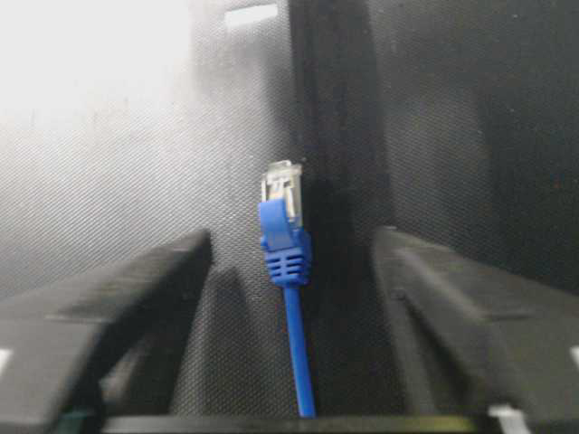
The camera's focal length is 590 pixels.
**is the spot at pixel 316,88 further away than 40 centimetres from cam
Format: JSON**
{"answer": false}

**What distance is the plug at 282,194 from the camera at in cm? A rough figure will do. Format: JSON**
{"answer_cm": 16}

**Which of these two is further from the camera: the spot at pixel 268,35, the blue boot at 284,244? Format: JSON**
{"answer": "spot at pixel 268,35"}

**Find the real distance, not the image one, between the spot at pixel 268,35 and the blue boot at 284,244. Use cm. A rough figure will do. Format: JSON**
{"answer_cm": 7}

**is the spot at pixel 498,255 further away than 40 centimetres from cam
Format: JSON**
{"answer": false}

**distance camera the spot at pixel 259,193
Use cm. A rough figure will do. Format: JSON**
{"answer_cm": 17}

